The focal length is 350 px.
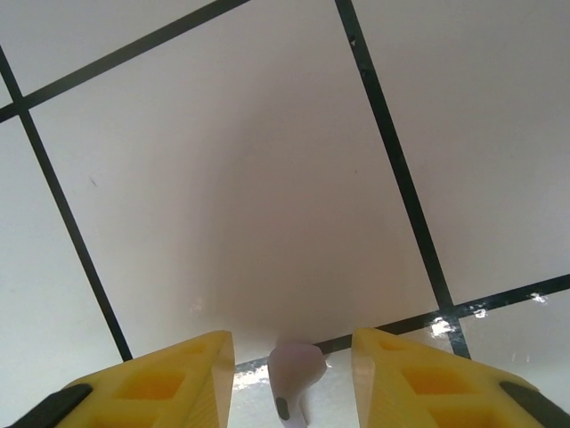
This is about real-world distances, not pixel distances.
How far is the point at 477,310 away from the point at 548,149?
0.045 metres

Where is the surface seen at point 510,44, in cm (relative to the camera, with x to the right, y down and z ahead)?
(5.5, -4.2, 8.5)

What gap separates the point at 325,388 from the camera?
105 mm

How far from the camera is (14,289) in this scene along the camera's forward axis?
118mm

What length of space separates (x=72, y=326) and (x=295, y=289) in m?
0.077

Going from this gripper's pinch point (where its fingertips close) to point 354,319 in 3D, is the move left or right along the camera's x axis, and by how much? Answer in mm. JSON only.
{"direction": "right", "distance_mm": 18}

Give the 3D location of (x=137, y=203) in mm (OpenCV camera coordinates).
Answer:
(-45, -4, 106)

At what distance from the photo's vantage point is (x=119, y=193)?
10.7 centimetres

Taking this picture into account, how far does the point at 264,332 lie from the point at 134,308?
43 mm

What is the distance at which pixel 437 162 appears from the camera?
0.091 m

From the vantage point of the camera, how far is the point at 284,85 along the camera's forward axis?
3.72 inches

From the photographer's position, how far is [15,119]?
0.109 meters

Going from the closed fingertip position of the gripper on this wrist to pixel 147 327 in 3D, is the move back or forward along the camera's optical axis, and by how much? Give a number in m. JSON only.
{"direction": "forward", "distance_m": 0.019}

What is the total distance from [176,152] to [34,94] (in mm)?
49

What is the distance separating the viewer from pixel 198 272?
0.106 metres

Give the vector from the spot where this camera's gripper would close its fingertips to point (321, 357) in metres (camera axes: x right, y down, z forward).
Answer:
(0.009, 0.006, 0.010)

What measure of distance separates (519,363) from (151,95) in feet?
0.417

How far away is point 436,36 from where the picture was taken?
87 millimetres

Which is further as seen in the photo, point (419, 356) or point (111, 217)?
point (111, 217)

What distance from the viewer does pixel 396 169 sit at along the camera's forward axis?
0.306 feet

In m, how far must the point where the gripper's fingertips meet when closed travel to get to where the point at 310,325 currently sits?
0.012

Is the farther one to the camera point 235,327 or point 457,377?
point 235,327

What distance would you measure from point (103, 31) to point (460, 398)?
12.4 cm

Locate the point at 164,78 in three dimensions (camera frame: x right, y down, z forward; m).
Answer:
(-0.034, -0.039, 0.099)
